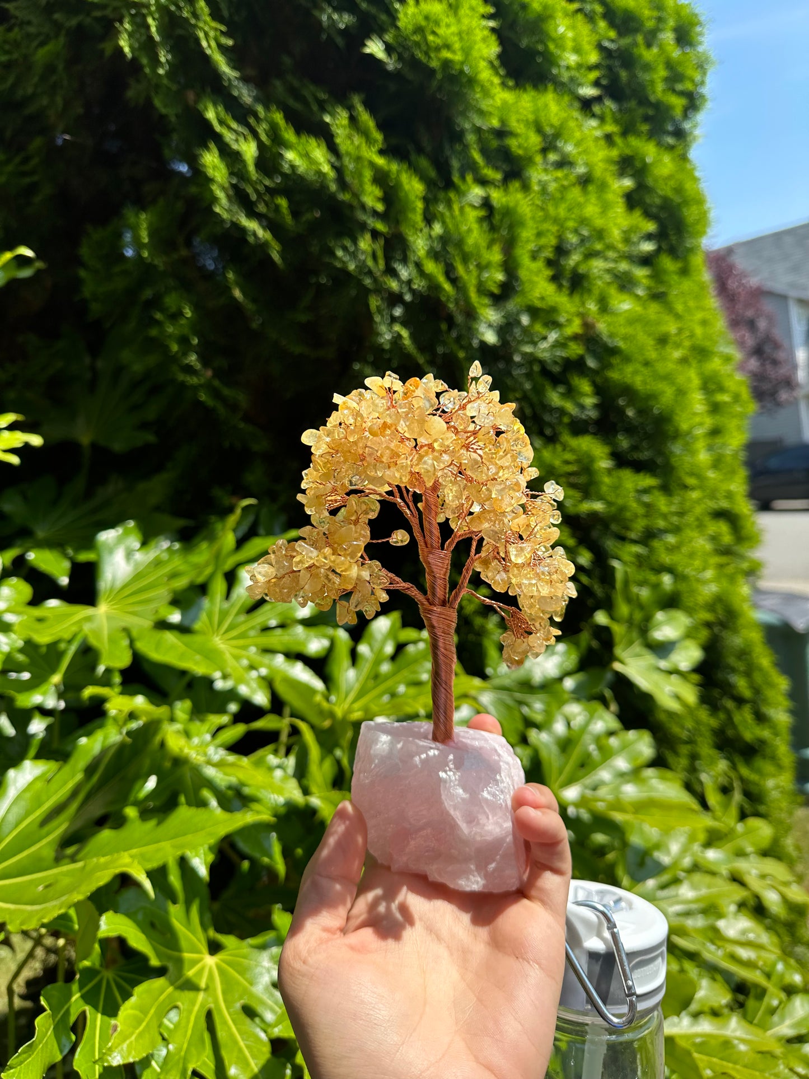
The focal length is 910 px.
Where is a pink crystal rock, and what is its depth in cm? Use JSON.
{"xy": [440, 804], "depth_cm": 31.4}
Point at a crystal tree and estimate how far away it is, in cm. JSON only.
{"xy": [439, 508], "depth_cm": 32.3}
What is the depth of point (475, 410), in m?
0.302
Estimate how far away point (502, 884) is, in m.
0.325
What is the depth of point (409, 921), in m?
0.320
